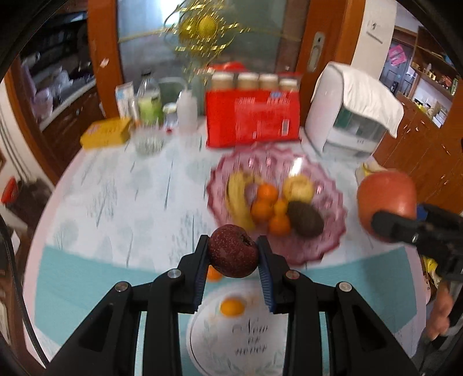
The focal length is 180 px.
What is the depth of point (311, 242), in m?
0.29
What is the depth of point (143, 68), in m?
0.44
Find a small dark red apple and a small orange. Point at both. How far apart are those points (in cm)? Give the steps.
Small dark red apple: at (233, 253), depth ≈ 9.8 cm
Small orange: at (278, 225), depth ≈ 31.1 cm
Offset across the image ≈ 8.8 cm
Depth offset = 31.1 - 9.8 = 21.3 cm
Distance = √(offset across the image² + depth offset²) = √(8.8² + 21.3²) = 23.0 cm
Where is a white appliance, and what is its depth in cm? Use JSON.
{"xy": [344, 89], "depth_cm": 30.3}
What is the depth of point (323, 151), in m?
0.49
